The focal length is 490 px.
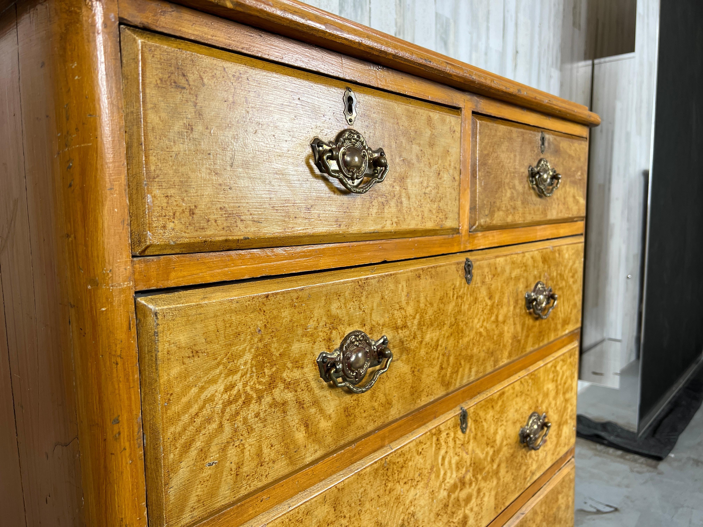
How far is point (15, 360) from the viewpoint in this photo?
53 centimetres

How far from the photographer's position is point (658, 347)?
2.29m

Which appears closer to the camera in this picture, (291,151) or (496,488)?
(291,151)

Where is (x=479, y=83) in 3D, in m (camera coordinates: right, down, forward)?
(0.20, -0.28, 0.77)

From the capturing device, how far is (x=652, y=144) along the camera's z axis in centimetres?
199

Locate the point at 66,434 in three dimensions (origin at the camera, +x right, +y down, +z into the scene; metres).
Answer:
(-0.27, 0.16, 0.46)

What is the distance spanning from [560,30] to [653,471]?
1.86m

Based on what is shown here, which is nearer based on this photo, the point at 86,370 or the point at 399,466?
the point at 86,370

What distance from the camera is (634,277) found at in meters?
2.18

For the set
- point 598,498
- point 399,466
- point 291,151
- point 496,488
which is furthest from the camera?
point 598,498

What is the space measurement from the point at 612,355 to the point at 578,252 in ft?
4.28

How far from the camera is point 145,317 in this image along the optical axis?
439 mm

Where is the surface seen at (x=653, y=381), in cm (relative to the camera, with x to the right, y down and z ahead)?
(139, 54, 225)

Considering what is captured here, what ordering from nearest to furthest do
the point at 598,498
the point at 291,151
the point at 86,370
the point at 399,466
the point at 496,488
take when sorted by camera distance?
the point at 86,370 < the point at 291,151 < the point at 399,466 < the point at 496,488 < the point at 598,498

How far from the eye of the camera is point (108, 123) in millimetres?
407

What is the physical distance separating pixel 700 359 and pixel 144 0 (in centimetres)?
384

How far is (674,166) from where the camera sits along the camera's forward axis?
2.25 m

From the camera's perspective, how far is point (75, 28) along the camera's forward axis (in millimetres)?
396

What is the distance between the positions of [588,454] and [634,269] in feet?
2.73

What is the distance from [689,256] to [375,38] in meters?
2.72

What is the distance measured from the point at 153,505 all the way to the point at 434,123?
60cm

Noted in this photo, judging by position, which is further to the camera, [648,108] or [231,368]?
[648,108]

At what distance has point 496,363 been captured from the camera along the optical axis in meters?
0.93
